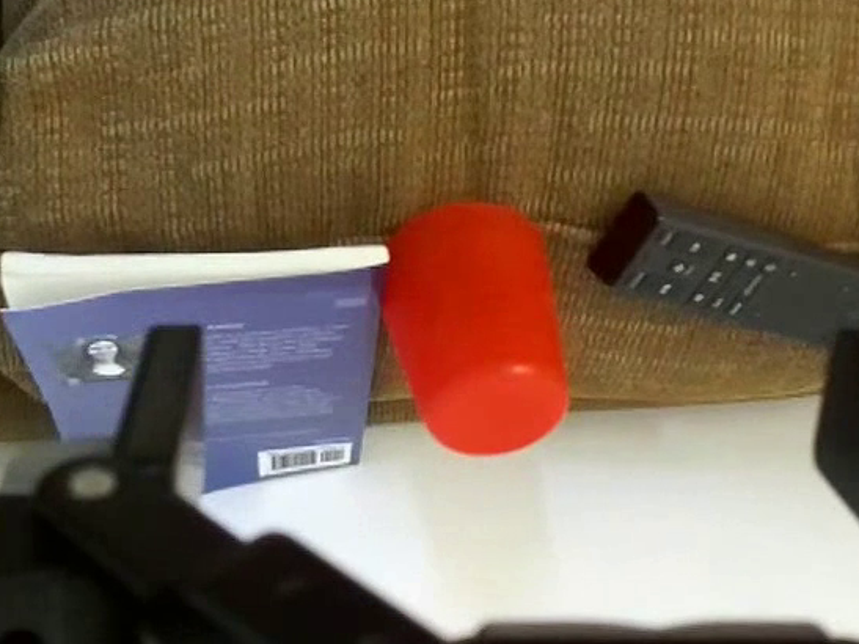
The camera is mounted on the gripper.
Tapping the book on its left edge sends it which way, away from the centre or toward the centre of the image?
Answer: toward the centre
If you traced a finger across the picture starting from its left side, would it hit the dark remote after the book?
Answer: yes
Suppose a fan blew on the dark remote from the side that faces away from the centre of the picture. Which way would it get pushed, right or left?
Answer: left
